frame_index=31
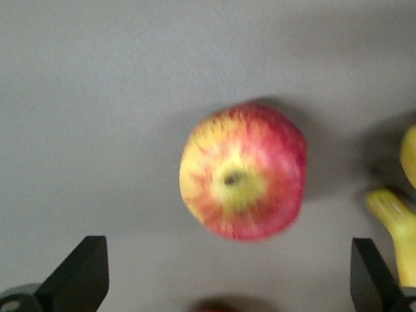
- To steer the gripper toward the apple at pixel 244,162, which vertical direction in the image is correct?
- Up.
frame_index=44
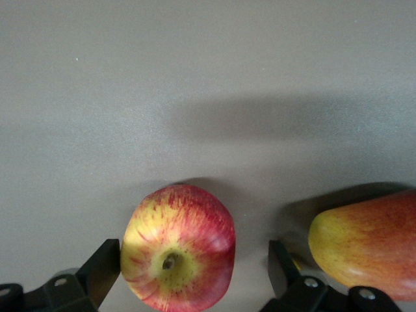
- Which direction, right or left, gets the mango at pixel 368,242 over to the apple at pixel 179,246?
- Left.
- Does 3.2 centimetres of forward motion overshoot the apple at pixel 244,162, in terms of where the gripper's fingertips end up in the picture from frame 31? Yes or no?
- No.
